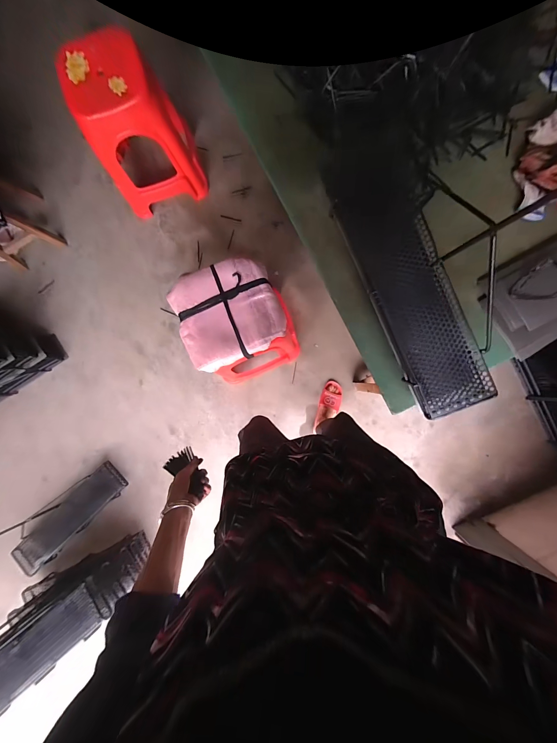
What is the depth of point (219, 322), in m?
0.874
